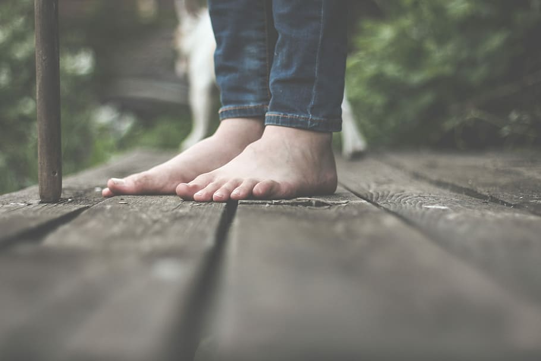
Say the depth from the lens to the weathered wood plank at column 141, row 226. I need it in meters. roughly 0.726 m
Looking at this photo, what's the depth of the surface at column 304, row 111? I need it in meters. roughly 0.929 m
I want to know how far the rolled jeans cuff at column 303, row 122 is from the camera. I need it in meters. roughly 0.934 m
